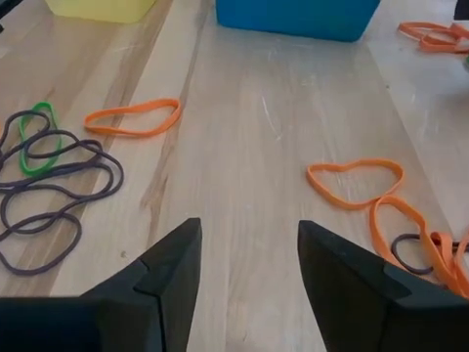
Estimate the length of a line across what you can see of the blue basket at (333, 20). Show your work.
True span ≈ 16.4 cm
Edge pixels: (218, 21), (368, 21)
Apparent span = 368 − 218 = 150 px
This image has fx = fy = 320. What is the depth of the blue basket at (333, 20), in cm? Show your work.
Distance = focal length × true span ÷ apparent span = 320 × 16.4 ÷ 150 = 35.0 cm
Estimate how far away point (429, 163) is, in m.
0.240
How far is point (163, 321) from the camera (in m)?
0.063
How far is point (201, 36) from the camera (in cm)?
35.1
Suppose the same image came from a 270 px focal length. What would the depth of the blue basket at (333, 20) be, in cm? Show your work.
Distance = focal length × true span ÷ apparent span = 270 × 16.4 ÷ 150 = 29.5 cm
